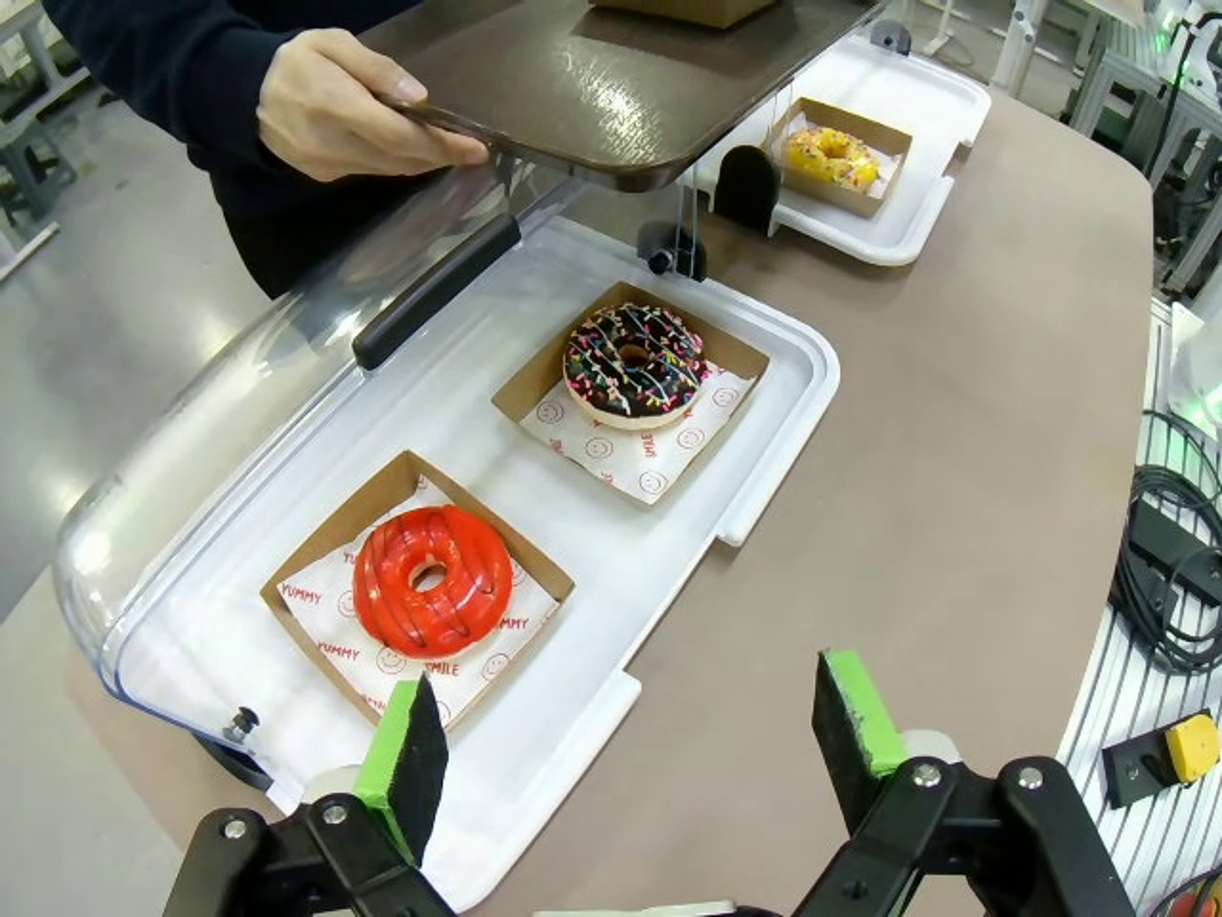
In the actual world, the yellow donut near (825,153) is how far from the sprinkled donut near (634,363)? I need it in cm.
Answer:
33.5 cm
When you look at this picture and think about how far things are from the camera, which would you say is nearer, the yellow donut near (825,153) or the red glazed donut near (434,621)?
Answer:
the red glazed donut
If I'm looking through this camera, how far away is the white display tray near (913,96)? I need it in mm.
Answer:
707 mm
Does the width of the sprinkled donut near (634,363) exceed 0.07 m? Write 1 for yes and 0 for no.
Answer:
1
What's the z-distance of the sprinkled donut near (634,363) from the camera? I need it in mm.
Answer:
450 mm
